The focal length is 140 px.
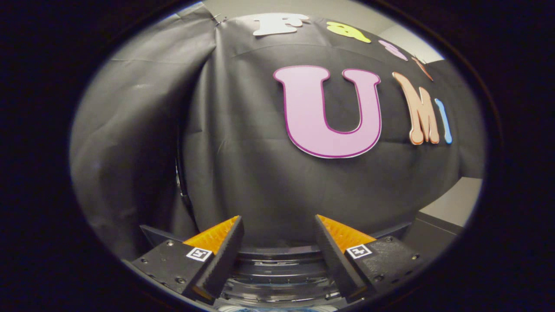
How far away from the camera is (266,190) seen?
0.331m

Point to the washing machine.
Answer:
(278, 273)

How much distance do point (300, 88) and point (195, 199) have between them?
1.511ft

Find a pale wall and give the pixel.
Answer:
(455, 201)

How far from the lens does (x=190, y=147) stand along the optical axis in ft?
1.157

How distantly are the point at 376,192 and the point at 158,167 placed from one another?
57.4cm

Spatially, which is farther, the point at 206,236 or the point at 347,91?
the point at 347,91

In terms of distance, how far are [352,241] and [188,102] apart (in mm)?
520

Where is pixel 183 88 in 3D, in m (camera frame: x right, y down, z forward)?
(-0.294, -0.253, 0.292)

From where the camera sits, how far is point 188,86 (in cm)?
31.4

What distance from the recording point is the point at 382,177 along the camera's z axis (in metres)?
0.294

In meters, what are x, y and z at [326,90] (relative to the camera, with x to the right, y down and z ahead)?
(0.115, -0.209, 0.310)

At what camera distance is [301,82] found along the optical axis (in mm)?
306

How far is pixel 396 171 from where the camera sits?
0.288 metres

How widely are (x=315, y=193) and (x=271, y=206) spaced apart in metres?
0.111

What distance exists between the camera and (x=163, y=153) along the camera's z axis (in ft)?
0.940

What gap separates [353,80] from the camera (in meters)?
0.291
